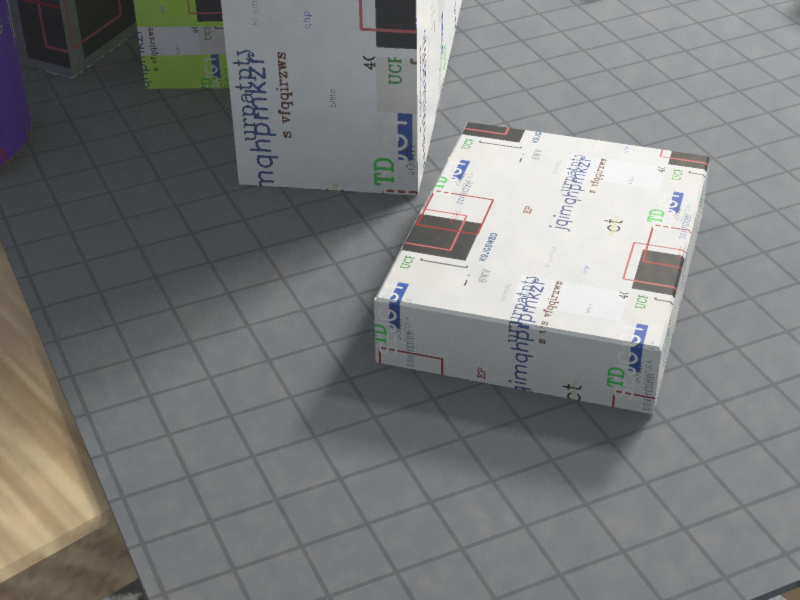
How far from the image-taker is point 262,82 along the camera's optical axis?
1.397 feet

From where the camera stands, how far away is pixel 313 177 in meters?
0.444

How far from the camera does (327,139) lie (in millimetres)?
435

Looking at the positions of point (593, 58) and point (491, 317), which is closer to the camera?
point (491, 317)

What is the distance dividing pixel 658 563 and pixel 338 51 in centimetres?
17.9

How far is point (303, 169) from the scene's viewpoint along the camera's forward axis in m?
0.443

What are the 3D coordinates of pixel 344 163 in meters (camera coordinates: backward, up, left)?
(-0.439, 0.042, 0.017)

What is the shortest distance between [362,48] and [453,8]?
112 mm

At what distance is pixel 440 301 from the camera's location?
0.365 m

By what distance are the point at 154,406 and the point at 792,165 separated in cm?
21.9

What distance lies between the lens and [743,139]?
18.42 inches

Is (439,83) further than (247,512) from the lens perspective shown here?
Yes

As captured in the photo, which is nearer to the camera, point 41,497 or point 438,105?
point 41,497

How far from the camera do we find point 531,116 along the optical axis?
1.580 feet

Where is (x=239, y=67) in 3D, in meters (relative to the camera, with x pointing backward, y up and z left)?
(-0.424, 0.069, 0.048)

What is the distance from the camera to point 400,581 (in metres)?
0.320

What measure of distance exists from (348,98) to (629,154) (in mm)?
85
